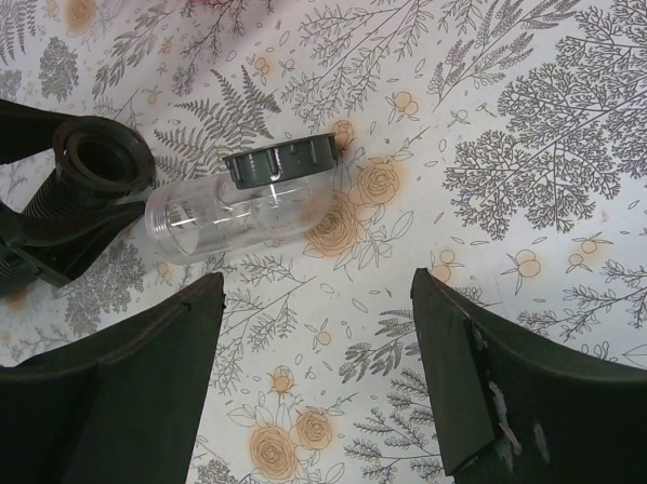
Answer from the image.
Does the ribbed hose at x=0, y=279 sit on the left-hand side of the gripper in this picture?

Yes

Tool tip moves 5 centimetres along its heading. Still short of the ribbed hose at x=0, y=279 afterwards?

Yes

